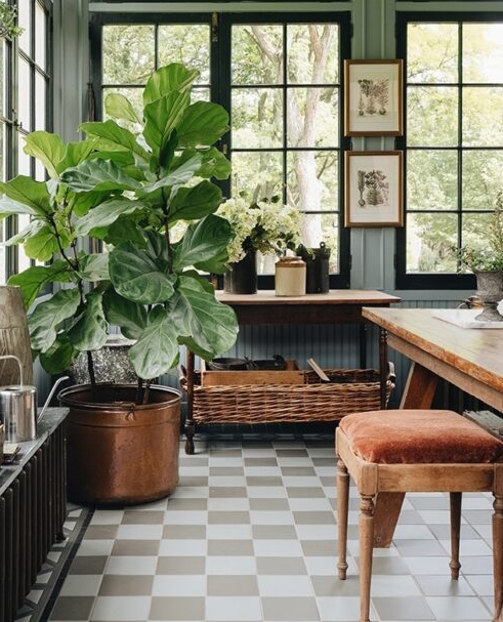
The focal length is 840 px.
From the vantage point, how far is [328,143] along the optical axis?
5316mm

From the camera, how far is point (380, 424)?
265 cm

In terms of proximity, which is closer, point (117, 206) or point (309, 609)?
point (309, 609)

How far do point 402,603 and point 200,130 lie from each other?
1.93 metres

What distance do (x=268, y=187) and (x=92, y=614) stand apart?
9.84 feet

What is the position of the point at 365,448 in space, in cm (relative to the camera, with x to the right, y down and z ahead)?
(34, 41, 253)

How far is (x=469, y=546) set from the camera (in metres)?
3.27

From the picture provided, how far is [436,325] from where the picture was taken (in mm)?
3261

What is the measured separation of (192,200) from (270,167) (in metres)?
1.94

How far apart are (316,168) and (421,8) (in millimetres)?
1192

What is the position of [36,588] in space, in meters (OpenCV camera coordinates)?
(-0.71, 0.91, 2.76)

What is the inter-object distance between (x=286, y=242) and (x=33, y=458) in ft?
8.48

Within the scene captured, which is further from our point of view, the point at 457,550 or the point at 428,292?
the point at 428,292

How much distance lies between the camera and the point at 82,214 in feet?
11.5

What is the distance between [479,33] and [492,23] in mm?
97

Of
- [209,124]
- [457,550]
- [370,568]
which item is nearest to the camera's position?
[370,568]

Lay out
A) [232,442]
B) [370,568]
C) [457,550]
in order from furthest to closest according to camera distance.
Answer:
[232,442], [457,550], [370,568]

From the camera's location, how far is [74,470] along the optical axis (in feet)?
11.8

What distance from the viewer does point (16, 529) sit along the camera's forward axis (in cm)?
234

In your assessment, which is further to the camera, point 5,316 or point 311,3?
point 311,3

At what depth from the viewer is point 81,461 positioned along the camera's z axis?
3.58m

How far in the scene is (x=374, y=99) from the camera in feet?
17.2

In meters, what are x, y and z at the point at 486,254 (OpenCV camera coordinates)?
(0.93, -0.22, 3.35)
